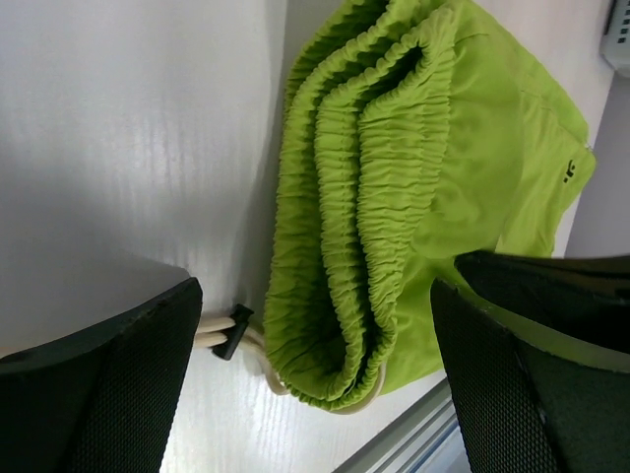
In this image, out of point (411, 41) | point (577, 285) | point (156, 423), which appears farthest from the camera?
point (577, 285)

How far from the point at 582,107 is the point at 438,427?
0.453 meters

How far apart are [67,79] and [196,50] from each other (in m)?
0.041

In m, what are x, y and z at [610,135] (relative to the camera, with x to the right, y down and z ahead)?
(0.519, -0.168, 0.666)

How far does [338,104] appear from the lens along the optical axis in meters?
0.145

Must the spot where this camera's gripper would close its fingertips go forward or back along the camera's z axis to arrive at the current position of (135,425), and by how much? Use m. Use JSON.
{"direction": "back", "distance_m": 0.051}

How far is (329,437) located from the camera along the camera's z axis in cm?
25.4

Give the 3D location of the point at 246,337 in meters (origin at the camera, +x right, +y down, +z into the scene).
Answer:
(-0.030, 0.047, 0.175)

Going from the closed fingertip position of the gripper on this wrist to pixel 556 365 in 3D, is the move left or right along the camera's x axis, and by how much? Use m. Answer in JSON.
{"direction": "right", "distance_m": 0.048}

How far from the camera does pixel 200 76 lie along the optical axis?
0.133m

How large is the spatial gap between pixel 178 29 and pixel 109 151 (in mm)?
45

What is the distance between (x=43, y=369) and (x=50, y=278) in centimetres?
5.8

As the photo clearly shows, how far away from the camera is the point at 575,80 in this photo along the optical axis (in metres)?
0.457

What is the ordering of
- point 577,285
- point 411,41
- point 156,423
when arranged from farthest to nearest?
point 577,285
point 411,41
point 156,423

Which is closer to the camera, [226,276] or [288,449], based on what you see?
[226,276]

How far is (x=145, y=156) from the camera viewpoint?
126 millimetres

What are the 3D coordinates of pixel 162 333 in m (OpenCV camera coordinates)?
(-0.045, 0.030, 0.115)

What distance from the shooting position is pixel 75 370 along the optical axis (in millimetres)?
75

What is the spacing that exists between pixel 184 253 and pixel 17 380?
8.6cm

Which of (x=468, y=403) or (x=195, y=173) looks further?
(x=195, y=173)

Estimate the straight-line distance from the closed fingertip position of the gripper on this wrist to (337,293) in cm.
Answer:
1.6

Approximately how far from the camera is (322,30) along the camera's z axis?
0.151 metres

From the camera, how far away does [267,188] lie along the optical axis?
166 mm

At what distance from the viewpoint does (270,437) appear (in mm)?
208

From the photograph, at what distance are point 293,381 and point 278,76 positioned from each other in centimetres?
13.0

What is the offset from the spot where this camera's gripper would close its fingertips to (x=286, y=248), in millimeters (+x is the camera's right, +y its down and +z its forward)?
(-10, -11, 17)
